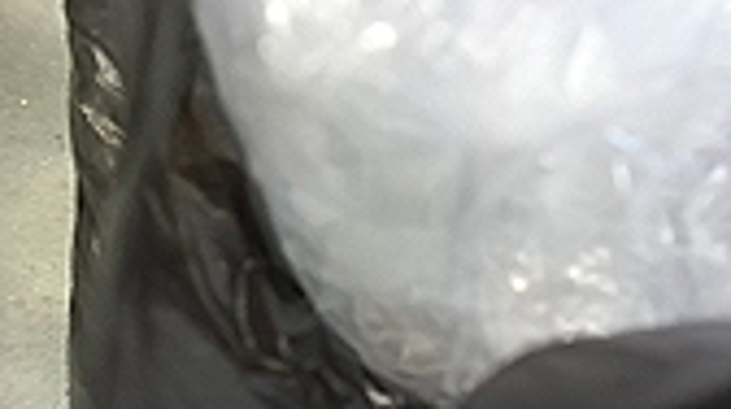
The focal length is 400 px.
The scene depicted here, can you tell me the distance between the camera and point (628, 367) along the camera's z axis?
0.092 meters

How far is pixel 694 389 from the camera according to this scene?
86mm
